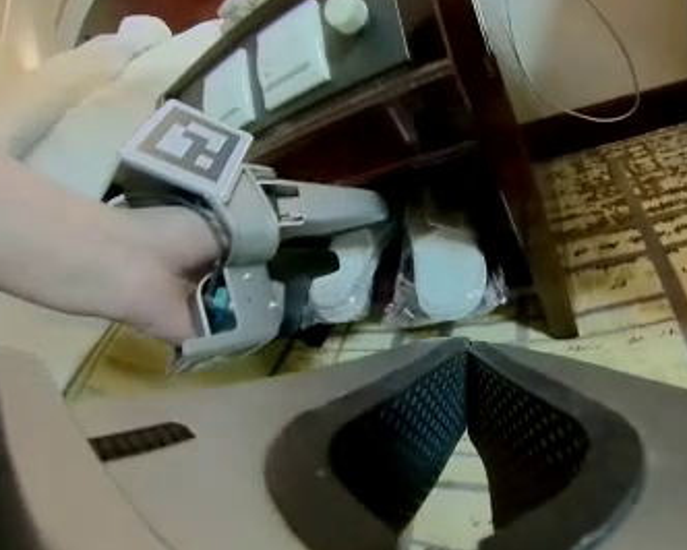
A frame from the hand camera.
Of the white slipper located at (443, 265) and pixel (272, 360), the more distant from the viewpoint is pixel (272, 360).
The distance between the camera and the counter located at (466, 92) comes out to 19.0 cm.
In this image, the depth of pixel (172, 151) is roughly 18.2 cm.
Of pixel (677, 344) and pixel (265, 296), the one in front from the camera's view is pixel (265, 296).
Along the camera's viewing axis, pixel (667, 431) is 3.9 cm out.
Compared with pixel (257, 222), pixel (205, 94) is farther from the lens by 17.8 cm.
